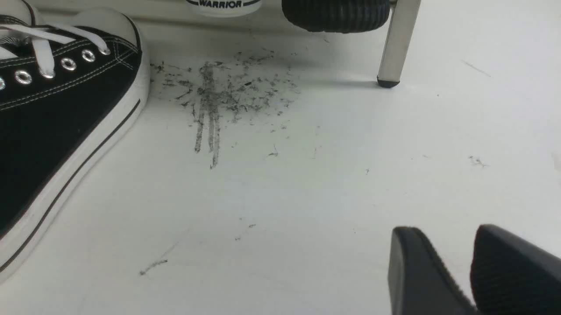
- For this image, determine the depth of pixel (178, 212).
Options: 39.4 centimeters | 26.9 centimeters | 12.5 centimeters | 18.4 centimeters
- 26.9 centimeters
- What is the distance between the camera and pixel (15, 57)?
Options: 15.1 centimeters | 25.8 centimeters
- 25.8 centimeters
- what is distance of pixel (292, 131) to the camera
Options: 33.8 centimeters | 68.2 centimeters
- 33.8 centimeters
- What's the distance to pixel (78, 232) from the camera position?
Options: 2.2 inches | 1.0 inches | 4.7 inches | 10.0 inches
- 10.0 inches
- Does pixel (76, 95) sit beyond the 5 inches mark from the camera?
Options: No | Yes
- Yes
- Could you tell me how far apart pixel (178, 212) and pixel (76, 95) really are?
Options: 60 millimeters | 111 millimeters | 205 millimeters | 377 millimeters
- 111 millimeters
